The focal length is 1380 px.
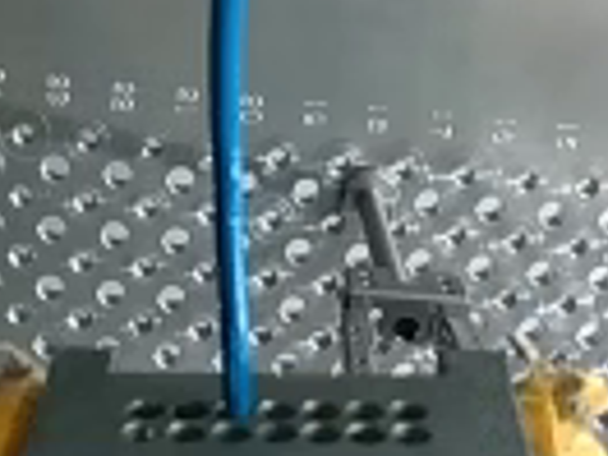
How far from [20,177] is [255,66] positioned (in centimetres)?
8.7

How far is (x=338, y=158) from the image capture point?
1.526 feet

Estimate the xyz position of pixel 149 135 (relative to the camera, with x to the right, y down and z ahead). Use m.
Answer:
(-0.051, -0.030, 0.462)

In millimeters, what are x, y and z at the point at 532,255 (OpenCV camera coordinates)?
(78, 10, 476)

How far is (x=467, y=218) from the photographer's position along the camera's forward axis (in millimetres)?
472

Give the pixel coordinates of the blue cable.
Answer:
(232, 66)

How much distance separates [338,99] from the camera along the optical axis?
459 mm

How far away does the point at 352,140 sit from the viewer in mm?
463

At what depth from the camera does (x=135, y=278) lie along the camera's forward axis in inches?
18.74

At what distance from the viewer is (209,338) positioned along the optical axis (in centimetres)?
48.6

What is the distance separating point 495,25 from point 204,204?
4.39 inches

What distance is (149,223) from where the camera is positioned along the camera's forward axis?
1.543 ft

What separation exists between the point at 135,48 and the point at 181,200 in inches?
2.06

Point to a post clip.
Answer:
[403, 306]

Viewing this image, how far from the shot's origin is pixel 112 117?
1.508 feet

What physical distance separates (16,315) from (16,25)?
0.100m
